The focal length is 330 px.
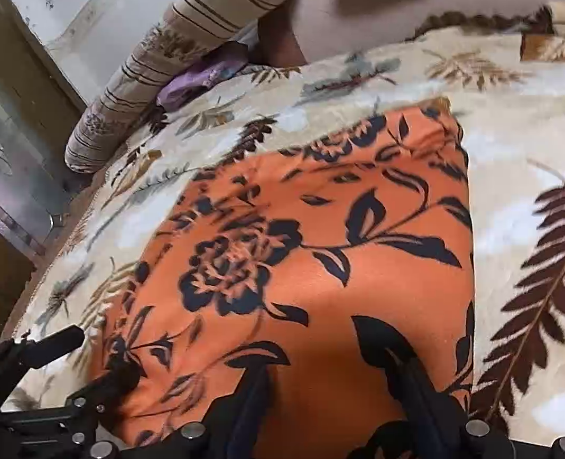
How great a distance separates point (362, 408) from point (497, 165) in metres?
0.22

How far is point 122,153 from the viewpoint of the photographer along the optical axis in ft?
2.27

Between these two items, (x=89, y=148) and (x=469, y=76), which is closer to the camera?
(x=469, y=76)

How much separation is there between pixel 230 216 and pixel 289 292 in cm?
8.6

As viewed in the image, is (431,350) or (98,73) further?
(98,73)

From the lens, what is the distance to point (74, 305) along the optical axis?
34.5 cm

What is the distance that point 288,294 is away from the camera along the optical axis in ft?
0.45

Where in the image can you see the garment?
(303,253)

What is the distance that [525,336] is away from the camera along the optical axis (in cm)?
11.8

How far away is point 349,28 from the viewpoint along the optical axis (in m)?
0.50

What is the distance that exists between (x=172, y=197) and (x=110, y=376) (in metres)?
0.28

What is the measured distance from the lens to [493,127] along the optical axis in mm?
250

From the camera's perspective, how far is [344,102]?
0.39 m

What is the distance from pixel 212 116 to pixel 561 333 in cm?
57.5

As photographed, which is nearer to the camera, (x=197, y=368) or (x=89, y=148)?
(x=197, y=368)

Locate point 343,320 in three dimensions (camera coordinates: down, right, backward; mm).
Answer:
(35, 23, -119)

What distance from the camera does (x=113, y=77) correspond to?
1.800 feet

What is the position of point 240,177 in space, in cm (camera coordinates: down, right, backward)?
(-4.0, -3.3, -24.8)
